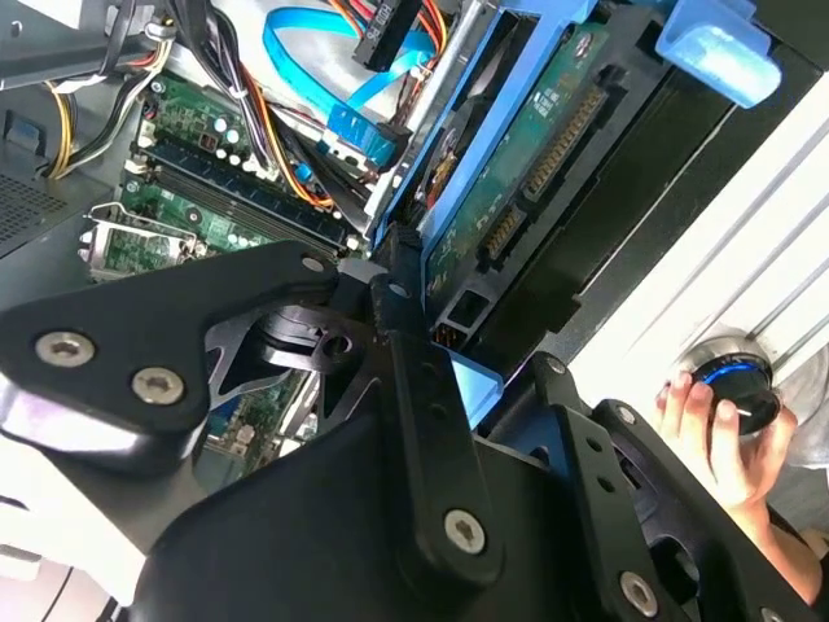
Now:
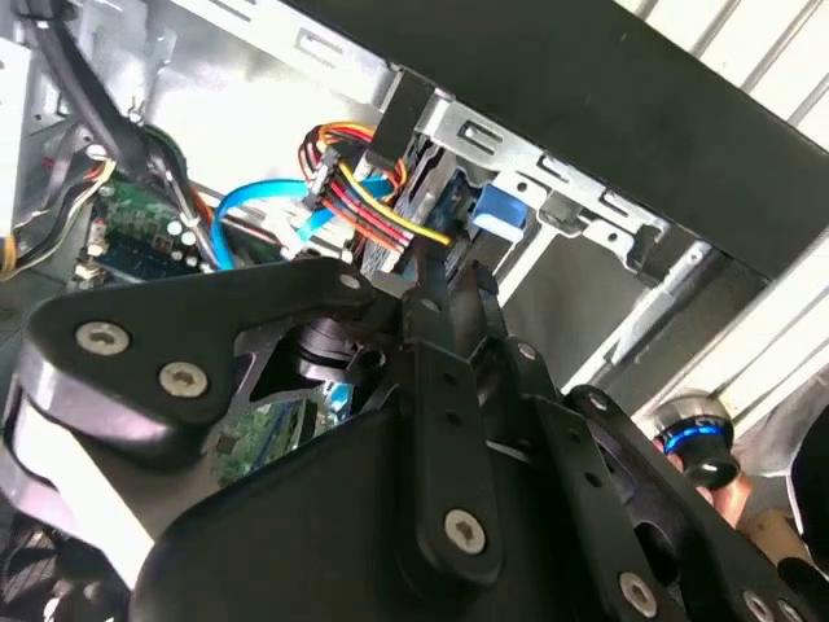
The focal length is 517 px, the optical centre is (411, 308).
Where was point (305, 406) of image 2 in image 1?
hidden
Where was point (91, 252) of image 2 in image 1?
[141, 143]
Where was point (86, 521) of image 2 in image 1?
on the gripper
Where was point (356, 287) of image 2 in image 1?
on the gripper
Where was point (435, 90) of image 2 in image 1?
out of view
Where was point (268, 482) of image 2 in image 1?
on the gripper
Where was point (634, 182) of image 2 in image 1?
out of view
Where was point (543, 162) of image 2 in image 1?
out of view
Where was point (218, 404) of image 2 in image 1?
on the gripper
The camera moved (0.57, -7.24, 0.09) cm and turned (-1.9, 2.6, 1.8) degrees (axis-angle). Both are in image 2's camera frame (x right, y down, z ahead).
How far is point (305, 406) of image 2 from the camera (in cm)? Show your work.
Same point in image 1: hidden, so can't triangulate
Depth by eye ≈ 36.0 cm
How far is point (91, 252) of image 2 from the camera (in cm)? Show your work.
Same point in image 1: (141, 143)
Lens distortion: small
With the camera's turn undone = (141, 143) rotated by (1.9, -2.6, -1.8) degrees = (102, 129)
Disparity in y = 129 - 252 = -123 px
Pixels from centre = 129 - 308 = -179 px
Depth = (focal length × move down - pixels from centre × move ahead) / disparity = (517 × (-7.24) - (-179) × 0.09) / (-123) = (-3743.08 - (-16.11)) / (-123) = -3726.97 / (-123) = 30.3 cm
